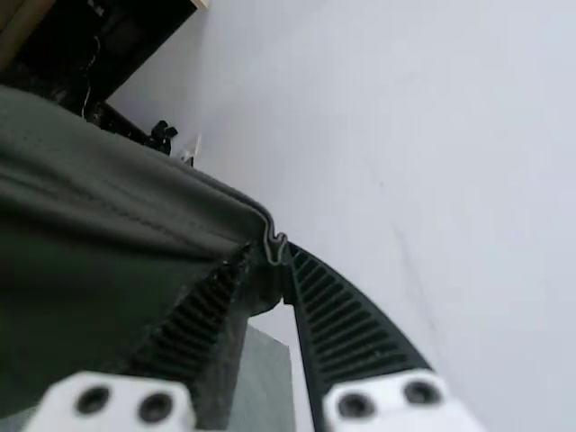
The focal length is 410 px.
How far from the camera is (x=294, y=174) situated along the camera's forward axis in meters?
0.68

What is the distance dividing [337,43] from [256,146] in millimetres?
237

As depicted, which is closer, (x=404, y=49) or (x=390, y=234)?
(x=390, y=234)

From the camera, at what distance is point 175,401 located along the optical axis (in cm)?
7.4

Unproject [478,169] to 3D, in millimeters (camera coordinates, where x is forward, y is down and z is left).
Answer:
(461, -46, -219)

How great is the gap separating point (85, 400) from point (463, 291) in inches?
16.11

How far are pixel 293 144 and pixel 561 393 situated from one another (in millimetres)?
505

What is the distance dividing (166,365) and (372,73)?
2.101 feet

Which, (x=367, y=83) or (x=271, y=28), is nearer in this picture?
(x=367, y=83)

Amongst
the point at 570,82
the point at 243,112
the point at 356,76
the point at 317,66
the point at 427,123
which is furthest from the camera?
the point at 243,112

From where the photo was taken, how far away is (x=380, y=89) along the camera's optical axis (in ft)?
2.05

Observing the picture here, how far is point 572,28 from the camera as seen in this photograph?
18.00 inches

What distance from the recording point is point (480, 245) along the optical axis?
426 mm

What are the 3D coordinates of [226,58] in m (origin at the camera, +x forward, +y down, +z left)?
(1.002, -0.373, 0.139)

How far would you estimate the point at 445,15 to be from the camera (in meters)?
0.60

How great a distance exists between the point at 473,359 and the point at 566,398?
0.253 ft

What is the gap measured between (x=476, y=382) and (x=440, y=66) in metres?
0.40

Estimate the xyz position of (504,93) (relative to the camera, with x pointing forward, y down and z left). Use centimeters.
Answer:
(48.0, -13.7, -25.9)

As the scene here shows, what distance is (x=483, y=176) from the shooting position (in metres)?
0.45

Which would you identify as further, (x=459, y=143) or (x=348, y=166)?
(x=348, y=166)

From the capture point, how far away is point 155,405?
7.5cm

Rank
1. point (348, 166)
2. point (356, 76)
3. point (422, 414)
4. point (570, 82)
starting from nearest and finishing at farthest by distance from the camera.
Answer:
point (422, 414)
point (570, 82)
point (348, 166)
point (356, 76)

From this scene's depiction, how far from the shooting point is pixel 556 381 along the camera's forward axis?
0.34 m
